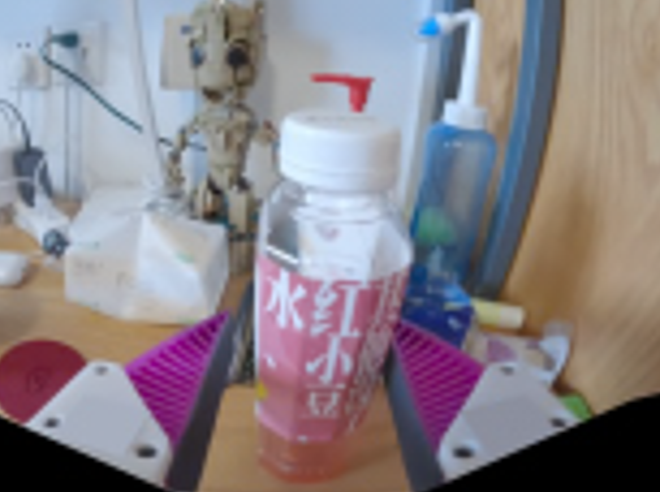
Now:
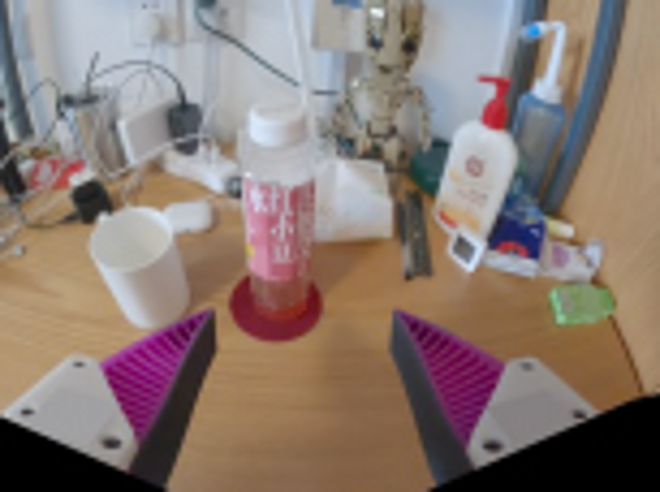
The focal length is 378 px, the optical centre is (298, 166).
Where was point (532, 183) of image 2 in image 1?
[457, 254]
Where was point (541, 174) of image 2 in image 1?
[470, 240]
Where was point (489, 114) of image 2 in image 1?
hidden
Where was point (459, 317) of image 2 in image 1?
hidden
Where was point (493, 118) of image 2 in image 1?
hidden
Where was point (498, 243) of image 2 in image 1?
hidden
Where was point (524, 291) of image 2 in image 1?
hidden
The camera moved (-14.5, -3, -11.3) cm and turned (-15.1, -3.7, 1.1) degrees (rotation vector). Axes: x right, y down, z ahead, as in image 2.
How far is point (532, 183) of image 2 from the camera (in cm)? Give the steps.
In image 1: (457, 254)
Lens distortion: too large to triangulate
Depth ≈ 41.9 cm
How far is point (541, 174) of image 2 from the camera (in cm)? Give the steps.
In image 1: (470, 240)
Lens distortion: too large to triangulate
Depth ≈ 41.3 cm
